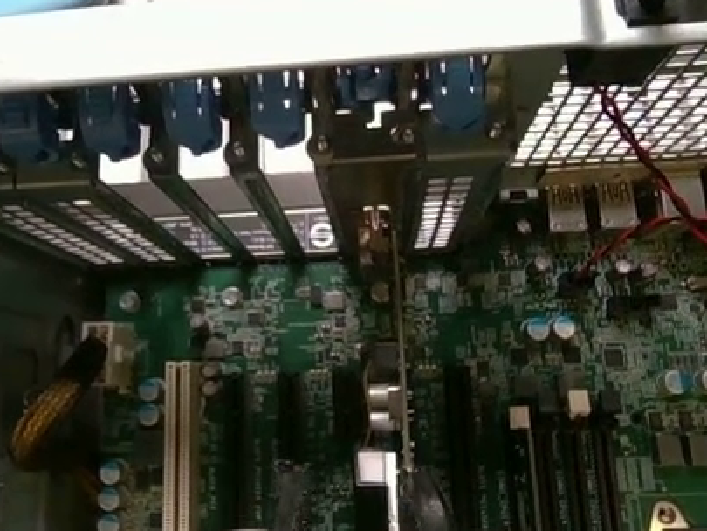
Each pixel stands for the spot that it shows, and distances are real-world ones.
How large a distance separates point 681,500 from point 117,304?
21.8 centimetres

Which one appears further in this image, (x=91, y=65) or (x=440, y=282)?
(x=440, y=282)

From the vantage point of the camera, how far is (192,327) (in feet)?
0.863

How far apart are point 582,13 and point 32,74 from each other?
0.338 ft

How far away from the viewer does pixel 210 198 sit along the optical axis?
0.624ft

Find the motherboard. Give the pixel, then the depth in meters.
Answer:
[652, 379], 0.257 meters

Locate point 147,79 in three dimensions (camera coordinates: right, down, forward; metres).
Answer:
(-0.039, -0.035, 0.126)

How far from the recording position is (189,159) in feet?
0.559

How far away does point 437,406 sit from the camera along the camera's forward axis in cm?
25.8

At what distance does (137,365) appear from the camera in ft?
0.866

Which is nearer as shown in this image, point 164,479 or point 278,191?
point 278,191

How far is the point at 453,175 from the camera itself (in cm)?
17.6

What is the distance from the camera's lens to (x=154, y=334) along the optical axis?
26.7 centimetres

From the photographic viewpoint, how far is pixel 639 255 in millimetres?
264

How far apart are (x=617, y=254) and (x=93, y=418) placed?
8.20 inches

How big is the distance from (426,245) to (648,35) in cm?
13.5

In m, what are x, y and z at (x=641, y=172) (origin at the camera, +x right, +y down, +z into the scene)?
(0.100, -0.033, 0.245)
